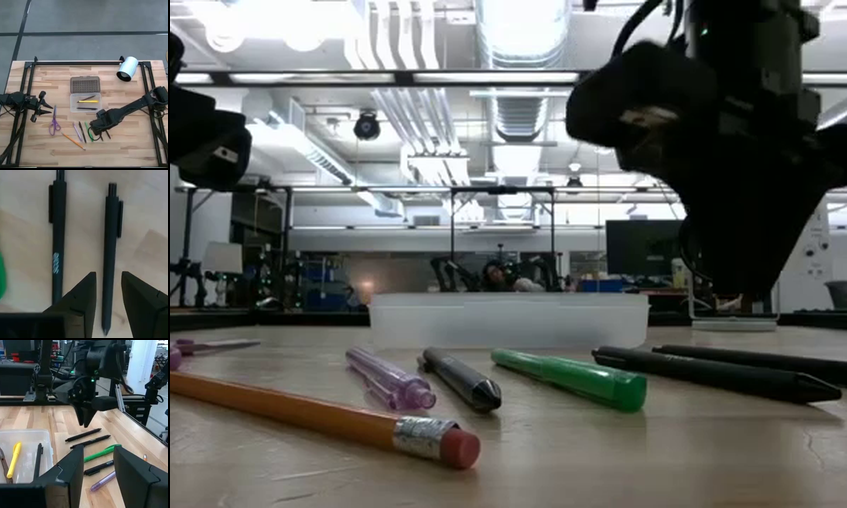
- Which of pixel 93,187 and pixel 68,270 is at the greater distance from the camera?
- It would be pixel 68,270.
- Depth to pixel 3,225, please. Use cm.
- It's roughly 14.2 centimetres from the lens.
- I'm checking: pixel 111,262 further than 20 centimetres from the camera?
- no
- Range to pixel 160,239, in cm?
- Depth: 12.9 centimetres.
- What's the z-distance of pixel 135,264 from the camera, in cm?
- It's 13.9 centimetres away.
- the depth at pixel 112,202, in cm?
- I'd say 12.1 centimetres.
